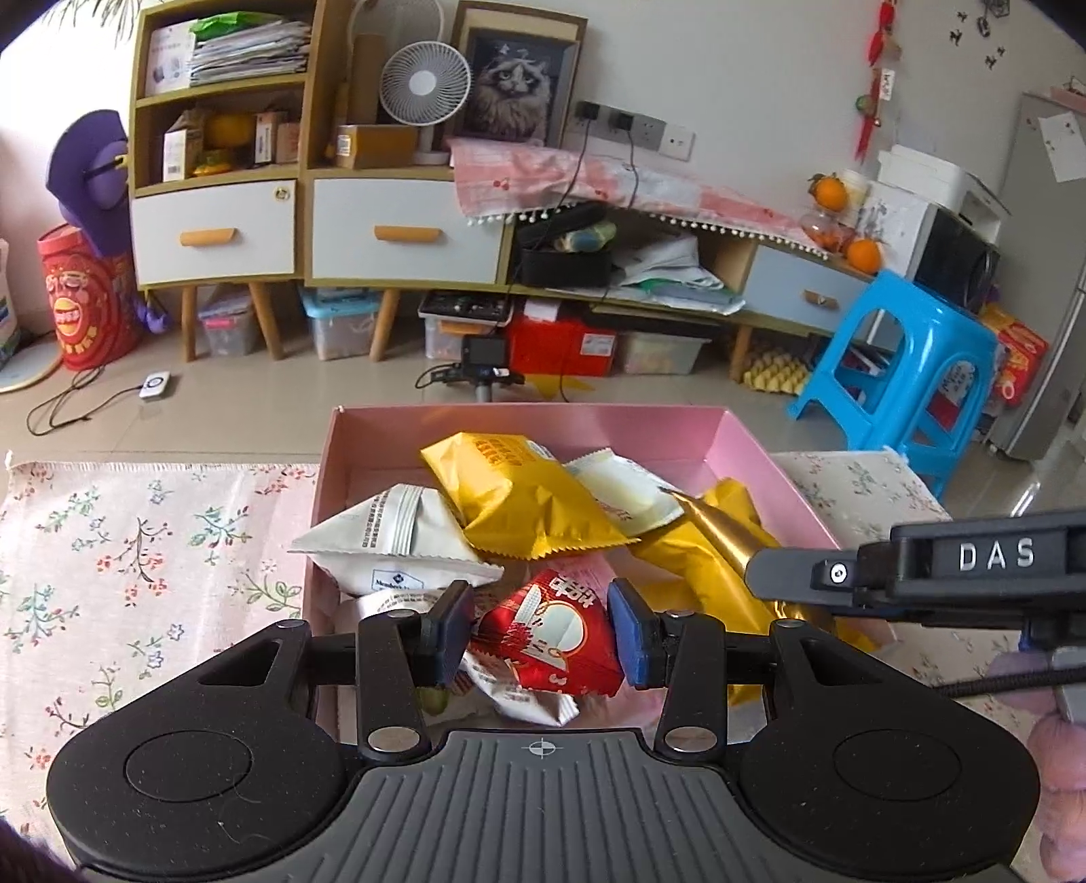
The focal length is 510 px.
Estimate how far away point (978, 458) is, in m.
1.364
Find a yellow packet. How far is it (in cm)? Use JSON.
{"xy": [514, 498], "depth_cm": 20.5}
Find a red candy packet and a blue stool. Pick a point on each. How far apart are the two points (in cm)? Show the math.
Red candy packet: at (552, 633), depth ≈ 13.1 cm
Blue stool: at (941, 335), depth ≈ 76.1 cm
Offset in the image plane ≈ 85.2 cm
Depth offset = 76.1 - 13.1 = 63.0 cm
Distance = √(offset in the image plane² + depth offset²) = √(85.2² + 63.0²) = 106.0 cm
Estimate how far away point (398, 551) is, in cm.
18.3
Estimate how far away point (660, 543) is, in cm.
24.1
